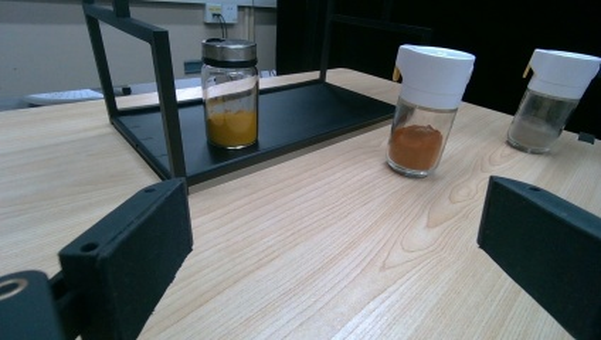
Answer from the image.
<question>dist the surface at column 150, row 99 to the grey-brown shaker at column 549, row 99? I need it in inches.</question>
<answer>24.7 in.</answer>
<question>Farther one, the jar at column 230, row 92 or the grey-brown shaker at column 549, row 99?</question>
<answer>The grey-brown shaker.</answer>
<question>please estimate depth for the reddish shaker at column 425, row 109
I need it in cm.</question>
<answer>34.1 cm.</answer>
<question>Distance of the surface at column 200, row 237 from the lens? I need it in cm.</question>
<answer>26.5 cm.</answer>
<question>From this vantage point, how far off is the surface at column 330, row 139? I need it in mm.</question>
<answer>472 mm.</answer>
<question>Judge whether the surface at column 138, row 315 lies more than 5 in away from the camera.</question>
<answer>No.</answer>
